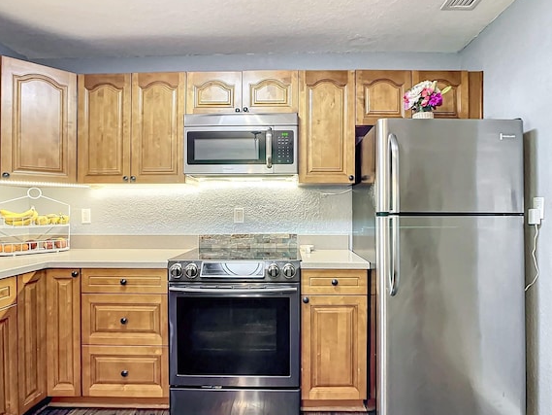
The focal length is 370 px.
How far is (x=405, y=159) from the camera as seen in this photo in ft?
6.24

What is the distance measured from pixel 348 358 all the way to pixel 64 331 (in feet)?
5.57

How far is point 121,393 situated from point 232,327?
78 cm

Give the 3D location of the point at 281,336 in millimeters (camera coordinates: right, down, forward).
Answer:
(35, 757, 2167)

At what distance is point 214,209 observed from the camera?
9.39 ft

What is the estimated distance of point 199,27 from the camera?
2385mm

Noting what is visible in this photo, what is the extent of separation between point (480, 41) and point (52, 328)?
10.7 feet

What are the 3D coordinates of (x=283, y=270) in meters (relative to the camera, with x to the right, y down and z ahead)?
(0.05, 0.37, 2.14)

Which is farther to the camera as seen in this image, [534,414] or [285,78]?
[285,78]

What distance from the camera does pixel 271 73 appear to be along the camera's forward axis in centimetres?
248

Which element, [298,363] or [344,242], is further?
[344,242]

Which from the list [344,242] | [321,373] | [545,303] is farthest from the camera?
[344,242]

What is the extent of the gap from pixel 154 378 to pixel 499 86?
107 inches

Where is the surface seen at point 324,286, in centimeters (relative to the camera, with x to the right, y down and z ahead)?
(29, 46, 218)

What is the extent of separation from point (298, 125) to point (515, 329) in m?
1.68

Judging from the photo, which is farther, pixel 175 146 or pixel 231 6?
pixel 175 146

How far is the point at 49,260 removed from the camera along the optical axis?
2.24 metres

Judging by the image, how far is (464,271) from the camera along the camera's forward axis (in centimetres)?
191

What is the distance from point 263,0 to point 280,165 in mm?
959

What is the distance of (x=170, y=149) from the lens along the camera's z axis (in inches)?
98.8

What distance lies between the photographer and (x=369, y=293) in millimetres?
2163

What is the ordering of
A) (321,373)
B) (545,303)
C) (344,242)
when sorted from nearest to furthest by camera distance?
1. (545,303)
2. (321,373)
3. (344,242)

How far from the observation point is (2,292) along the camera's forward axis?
75.0 inches
